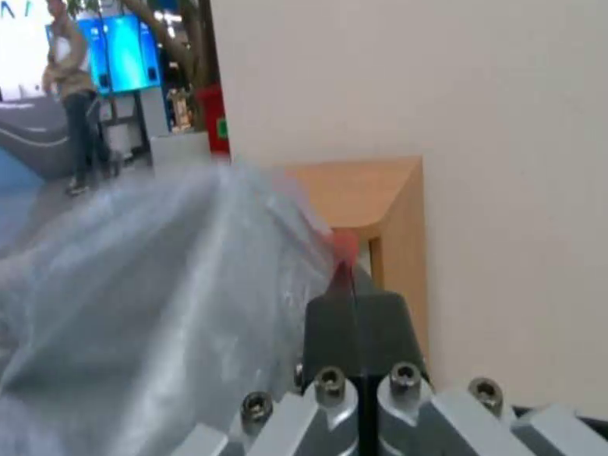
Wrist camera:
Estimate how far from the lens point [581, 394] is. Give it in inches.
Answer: 27.8 in
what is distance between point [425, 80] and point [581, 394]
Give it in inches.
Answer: 21.8 in
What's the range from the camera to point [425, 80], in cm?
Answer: 68.2 cm
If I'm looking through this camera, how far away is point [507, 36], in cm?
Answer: 61.9 cm
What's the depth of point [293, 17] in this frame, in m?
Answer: 0.748 m
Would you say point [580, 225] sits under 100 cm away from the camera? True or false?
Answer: true
